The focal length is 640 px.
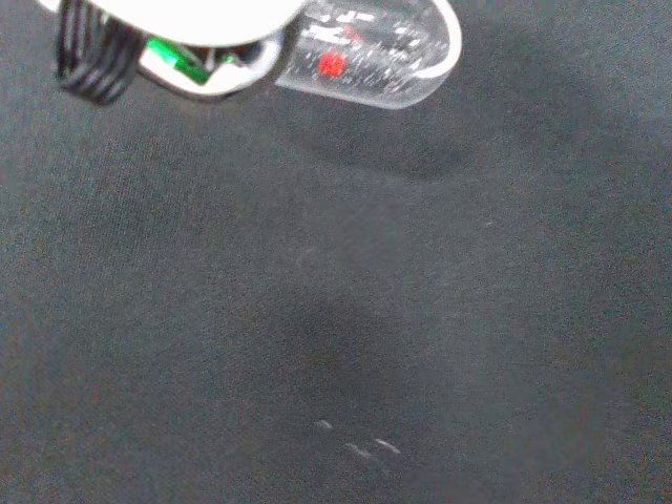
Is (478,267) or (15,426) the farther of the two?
(478,267)

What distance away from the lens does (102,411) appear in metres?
0.14

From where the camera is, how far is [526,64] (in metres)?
0.20

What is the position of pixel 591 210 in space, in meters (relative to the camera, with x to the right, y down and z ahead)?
(0.070, -0.012, 0.180)

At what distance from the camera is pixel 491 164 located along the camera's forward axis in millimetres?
182

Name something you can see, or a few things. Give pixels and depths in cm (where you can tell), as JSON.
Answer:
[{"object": "weighing funnel", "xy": [370, 56]}, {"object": "bare black cloth", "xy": [336, 315], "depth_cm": 16.0}]

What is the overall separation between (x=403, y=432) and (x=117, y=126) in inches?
4.30

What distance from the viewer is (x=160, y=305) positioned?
156 mm

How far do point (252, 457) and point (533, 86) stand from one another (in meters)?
0.13

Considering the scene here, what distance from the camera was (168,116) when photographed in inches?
6.96

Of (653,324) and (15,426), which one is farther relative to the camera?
(653,324)

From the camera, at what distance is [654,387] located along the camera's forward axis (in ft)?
0.53

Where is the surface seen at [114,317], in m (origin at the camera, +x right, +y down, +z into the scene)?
(-0.053, 0.015, 0.154)

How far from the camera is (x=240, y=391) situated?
150mm

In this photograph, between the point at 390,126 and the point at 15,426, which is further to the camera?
the point at 390,126

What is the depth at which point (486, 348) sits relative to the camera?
161mm

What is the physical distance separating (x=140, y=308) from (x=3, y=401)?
0.04m

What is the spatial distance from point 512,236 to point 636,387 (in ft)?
0.16
